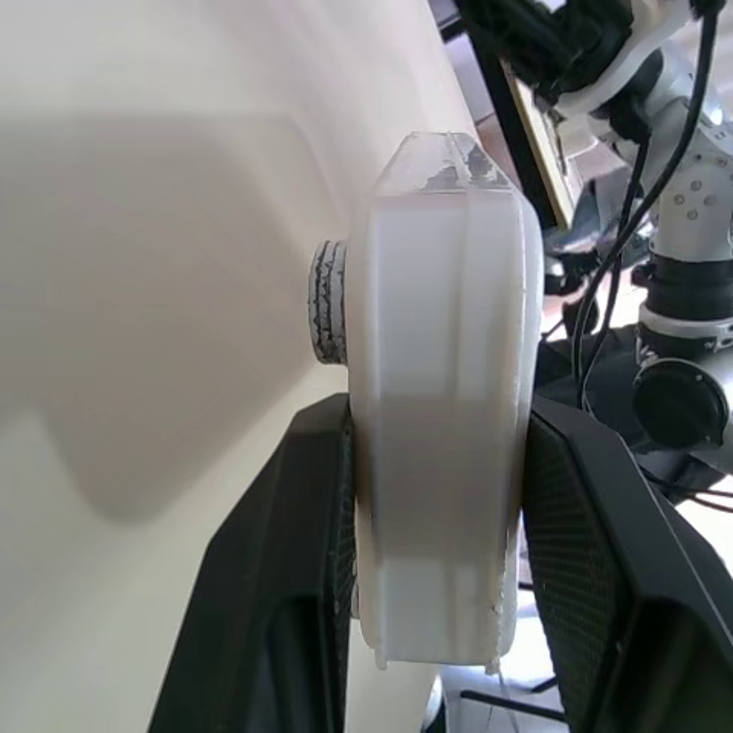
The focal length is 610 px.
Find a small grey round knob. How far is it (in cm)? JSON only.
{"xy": [324, 301], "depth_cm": 9.9}
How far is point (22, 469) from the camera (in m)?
0.115
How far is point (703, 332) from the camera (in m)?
0.378
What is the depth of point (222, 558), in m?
0.068
